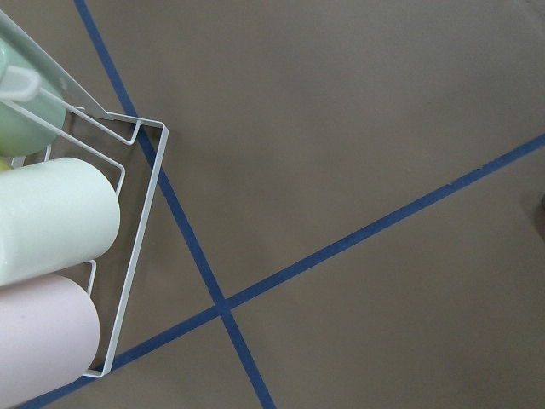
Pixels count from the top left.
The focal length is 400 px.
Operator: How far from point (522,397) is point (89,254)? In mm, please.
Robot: 362 mm
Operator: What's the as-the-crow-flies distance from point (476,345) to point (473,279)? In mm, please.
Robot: 56 mm
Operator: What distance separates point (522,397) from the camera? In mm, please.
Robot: 331 mm
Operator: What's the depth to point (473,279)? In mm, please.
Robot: 349 mm
